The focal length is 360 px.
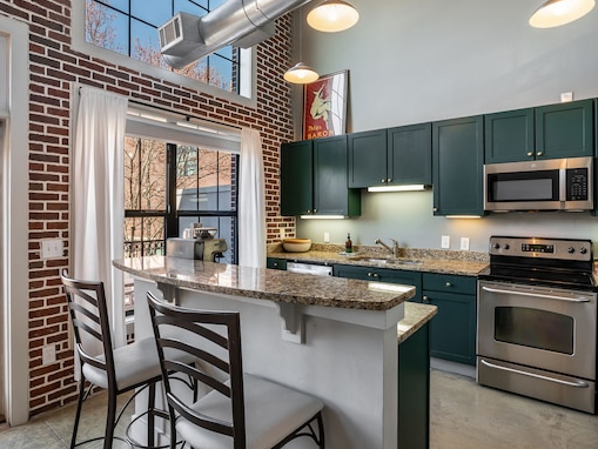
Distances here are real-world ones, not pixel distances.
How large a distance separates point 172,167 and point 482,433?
130 inches

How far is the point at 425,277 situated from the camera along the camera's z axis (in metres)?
3.27

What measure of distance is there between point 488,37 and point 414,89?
816 millimetres

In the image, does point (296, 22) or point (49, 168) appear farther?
point (296, 22)

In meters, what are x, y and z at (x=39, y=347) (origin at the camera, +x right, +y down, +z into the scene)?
(-1.82, 0.86, 2.57)

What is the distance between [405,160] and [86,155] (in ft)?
9.42

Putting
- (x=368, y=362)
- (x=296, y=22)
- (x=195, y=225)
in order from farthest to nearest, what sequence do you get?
(x=296, y=22) → (x=195, y=225) → (x=368, y=362)

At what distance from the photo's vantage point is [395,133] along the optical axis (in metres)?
3.78

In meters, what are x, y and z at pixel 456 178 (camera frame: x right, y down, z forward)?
(1.49, -0.44, 3.43)

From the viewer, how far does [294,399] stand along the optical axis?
142 cm

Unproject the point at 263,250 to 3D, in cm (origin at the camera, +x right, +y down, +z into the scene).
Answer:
(-40, 30, 417)

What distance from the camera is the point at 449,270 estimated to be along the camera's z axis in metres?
3.16

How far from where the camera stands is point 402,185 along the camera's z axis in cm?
374

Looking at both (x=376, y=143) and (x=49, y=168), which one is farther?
(x=376, y=143)

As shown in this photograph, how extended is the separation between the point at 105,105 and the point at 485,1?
366 cm

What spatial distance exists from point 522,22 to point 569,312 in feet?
8.60

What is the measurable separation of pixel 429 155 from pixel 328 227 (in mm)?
1579

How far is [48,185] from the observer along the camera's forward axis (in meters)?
2.59

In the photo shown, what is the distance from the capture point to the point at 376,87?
4.21 m

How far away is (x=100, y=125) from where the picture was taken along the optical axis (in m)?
2.79

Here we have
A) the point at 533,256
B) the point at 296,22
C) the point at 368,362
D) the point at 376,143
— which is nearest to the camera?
the point at 368,362

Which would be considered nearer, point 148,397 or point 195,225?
point 148,397

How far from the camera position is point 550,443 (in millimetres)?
2276
